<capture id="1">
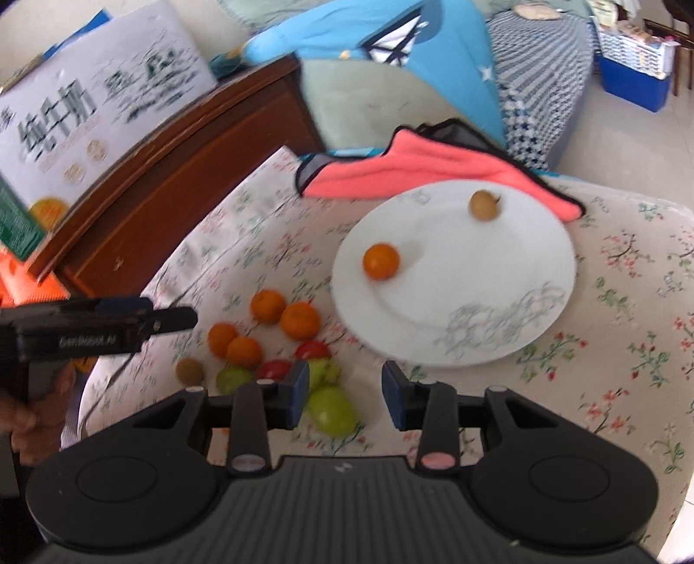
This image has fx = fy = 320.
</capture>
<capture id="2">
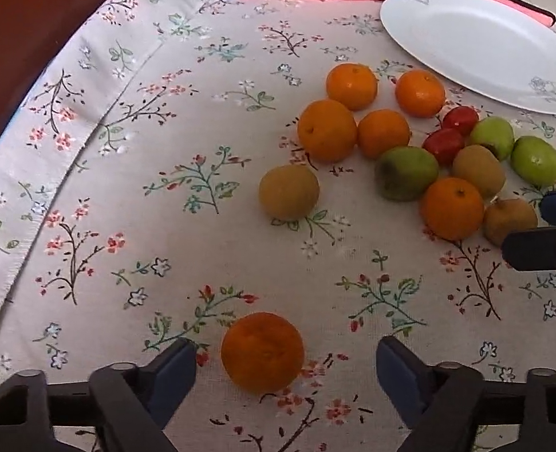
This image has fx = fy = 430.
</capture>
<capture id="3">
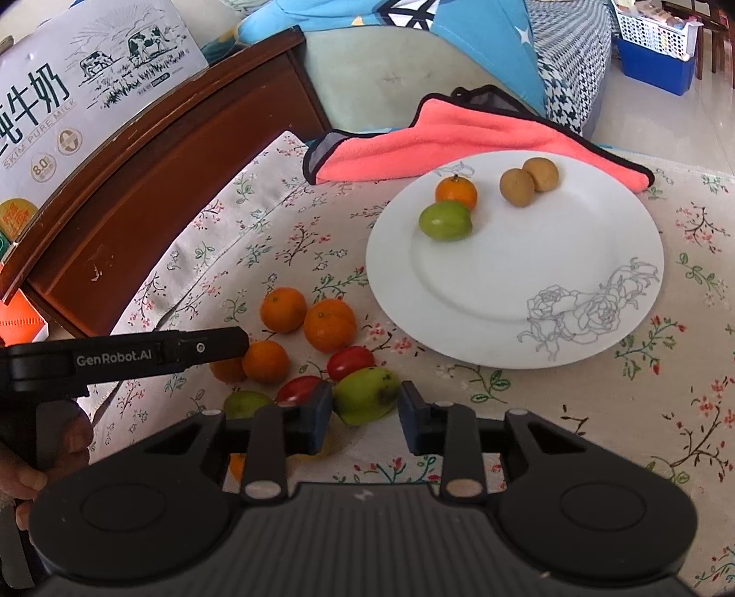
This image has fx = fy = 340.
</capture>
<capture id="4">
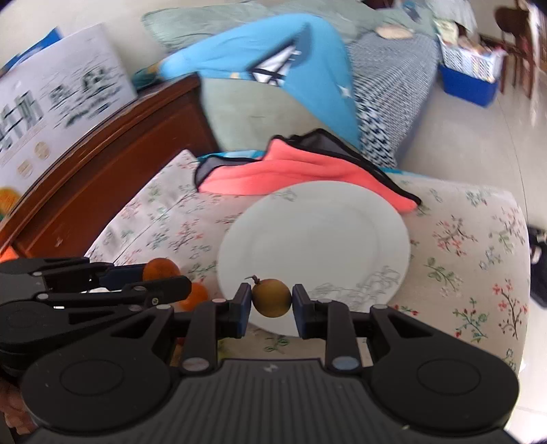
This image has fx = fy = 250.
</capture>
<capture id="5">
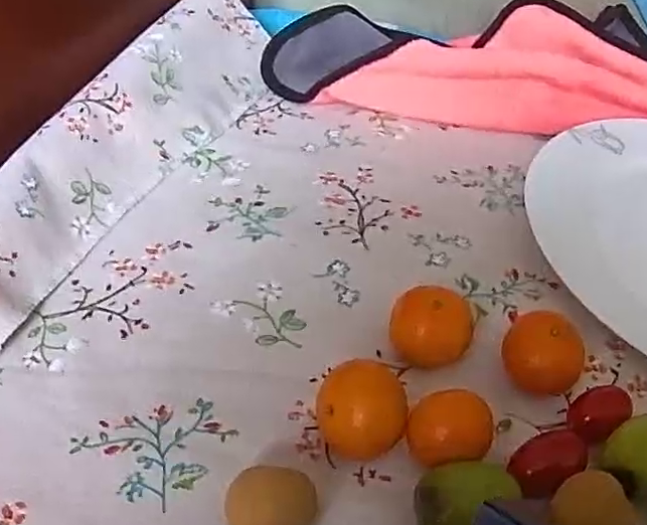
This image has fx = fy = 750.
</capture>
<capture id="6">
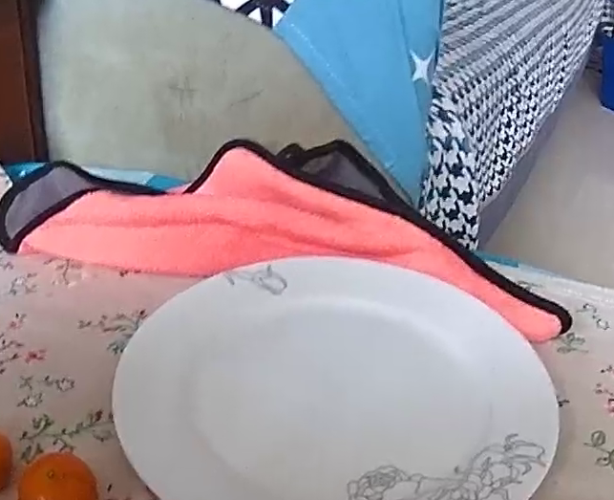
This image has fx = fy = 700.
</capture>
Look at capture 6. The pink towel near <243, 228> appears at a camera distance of 42.4 centimeters.
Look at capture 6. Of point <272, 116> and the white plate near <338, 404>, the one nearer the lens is the white plate near <338, 404>.
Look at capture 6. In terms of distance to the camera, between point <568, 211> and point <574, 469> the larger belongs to point <568, 211>.
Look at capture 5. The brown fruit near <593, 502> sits 22.4 centimeters from the camera.
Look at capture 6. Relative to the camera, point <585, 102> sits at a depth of 177.4 centimeters.
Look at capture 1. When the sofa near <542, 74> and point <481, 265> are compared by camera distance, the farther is the sofa near <542, 74>.
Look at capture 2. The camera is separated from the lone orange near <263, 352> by 15.0 centimeters.
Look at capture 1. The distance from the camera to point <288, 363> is 24.0 centimeters.
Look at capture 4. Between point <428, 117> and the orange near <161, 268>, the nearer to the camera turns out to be the orange near <161, 268>.
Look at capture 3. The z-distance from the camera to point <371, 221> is 28.5 centimeters.
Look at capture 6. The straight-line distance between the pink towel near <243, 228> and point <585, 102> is 160.5 centimeters.
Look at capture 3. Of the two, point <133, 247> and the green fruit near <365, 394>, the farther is point <133, 247>.
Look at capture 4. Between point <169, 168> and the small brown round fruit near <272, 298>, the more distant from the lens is point <169, 168>.
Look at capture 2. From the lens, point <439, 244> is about 20.7 centimeters away.
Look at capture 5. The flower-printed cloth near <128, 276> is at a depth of 32.0 centimeters.
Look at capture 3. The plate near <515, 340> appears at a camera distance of 16.1 centimeters.
